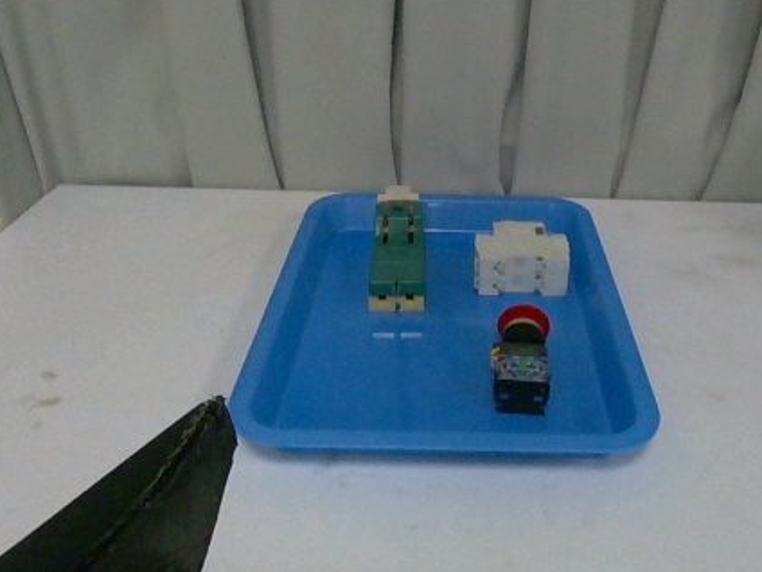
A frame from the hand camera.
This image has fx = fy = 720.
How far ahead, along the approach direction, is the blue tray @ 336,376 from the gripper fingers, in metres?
~0.320 metres
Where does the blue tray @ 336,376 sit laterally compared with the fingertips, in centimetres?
left 8.6 centimetres
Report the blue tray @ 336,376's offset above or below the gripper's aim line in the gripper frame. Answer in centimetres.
down 25.7 centimetres
